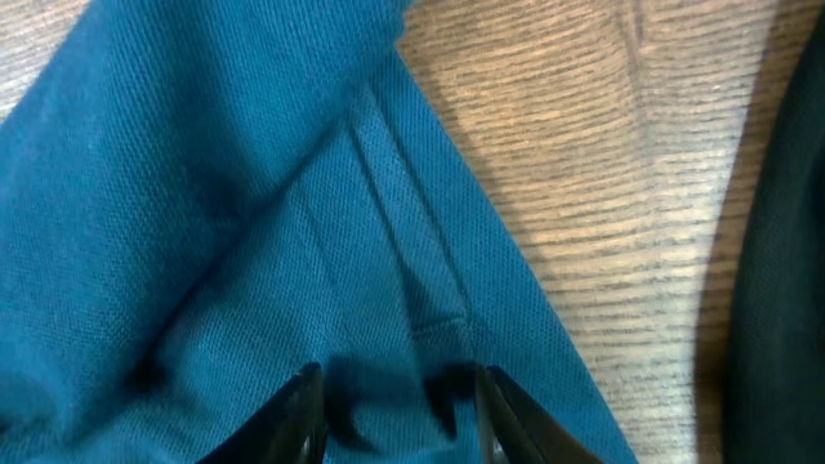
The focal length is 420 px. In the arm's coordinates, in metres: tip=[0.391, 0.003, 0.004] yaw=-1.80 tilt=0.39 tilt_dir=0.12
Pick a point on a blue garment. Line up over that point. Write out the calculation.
Blue garment: at (253, 232)
Where the gripper would land: (411, 373)
Error right in the picture ≈ -0.041 m
Error up in the picture ≈ 0.032 m
Picture right, in the arm's axes = (cos(yaw), sin(yaw)) = (cos(-1.80), sin(-1.80)) = (-0.227, -0.974)
Picture up, in the arm's axes = (-sin(yaw), cos(yaw)) = (0.974, -0.227)
Move = error right × picture right + error up × picture up = -0.041 × (-0.227, -0.974) + 0.032 × (0.974, -0.227) = (0.040, 0.033) m
Goal = tip + move = (0.391, 0.003) + (0.040, 0.033) = (0.431, 0.036) m
Length of the move = √(0.040² + 0.033²) = 0.052 m
Lined up to begin with (within 0.02 m)? 0.052 ≥ 0.02, so no
